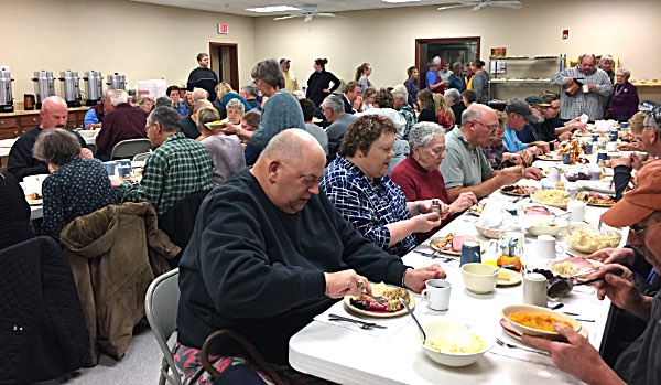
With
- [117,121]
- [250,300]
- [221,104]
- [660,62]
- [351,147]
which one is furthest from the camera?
[660,62]

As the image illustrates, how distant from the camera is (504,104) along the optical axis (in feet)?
38.4

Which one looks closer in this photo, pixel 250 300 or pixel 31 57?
pixel 250 300

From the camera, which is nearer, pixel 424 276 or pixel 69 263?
pixel 424 276

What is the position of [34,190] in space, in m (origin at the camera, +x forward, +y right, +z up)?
(3.70, -1.89, 0.01)

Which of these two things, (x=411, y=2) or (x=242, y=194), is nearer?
(x=242, y=194)

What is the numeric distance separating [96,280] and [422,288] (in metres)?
1.87

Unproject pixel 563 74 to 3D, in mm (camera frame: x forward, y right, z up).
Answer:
(9078, 3653, 1848)

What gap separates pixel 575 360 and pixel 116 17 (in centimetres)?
1087

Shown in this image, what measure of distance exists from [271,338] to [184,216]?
181 cm

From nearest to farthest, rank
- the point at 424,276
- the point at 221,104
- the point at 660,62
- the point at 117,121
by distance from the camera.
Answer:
the point at 424,276
the point at 117,121
the point at 221,104
the point at 660,62

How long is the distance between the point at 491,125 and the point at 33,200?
290cm

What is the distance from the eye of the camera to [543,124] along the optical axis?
7047mm

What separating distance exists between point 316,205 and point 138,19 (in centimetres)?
1025

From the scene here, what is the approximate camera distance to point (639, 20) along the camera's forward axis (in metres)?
10.9

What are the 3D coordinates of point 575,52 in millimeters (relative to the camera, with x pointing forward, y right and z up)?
(11469, 4856, 2772)

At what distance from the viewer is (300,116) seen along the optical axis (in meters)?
4.79

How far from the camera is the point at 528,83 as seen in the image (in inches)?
466

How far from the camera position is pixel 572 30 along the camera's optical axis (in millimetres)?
11406

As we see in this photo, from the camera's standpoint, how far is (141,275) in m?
3.15

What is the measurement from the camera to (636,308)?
1.85m

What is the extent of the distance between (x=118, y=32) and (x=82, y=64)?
102cm

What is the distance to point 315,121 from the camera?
777 centimetres
